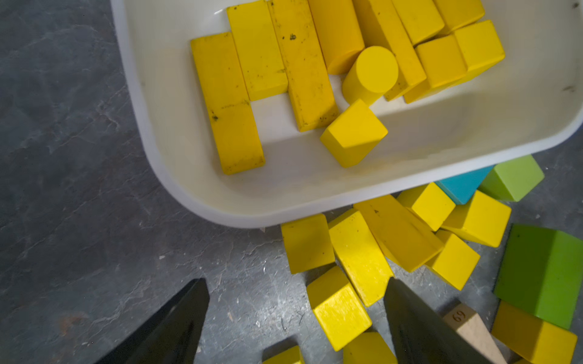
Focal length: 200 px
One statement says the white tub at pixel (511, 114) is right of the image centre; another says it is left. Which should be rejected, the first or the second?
The second.
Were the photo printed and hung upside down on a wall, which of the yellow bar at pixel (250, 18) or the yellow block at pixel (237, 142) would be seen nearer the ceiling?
The yellow block.
